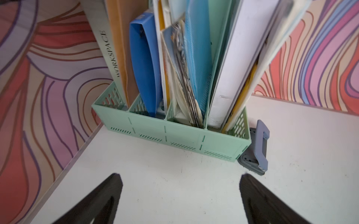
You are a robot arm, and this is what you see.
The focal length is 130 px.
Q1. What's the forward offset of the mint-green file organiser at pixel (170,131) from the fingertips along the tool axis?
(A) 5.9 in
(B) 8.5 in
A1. A

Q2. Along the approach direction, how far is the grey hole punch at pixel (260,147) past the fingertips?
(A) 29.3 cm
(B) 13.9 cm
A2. B

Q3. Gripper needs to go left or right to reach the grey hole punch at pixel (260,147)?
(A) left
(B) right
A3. B

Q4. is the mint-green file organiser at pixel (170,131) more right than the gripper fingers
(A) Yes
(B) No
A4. B

